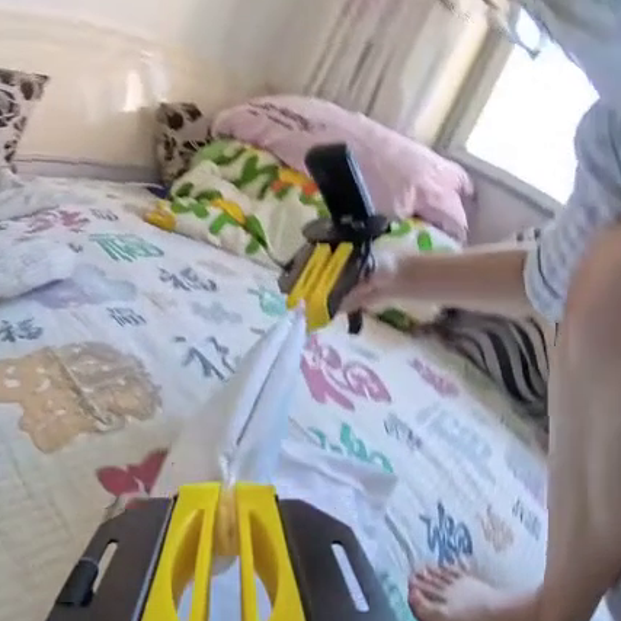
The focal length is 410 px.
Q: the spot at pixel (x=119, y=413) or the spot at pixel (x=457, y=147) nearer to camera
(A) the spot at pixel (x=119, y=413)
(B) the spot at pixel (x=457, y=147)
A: A
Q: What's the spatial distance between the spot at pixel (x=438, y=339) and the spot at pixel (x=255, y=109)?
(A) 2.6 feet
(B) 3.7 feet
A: B
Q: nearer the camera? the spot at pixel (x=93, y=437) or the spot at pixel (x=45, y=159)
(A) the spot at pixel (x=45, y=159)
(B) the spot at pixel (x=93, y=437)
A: B
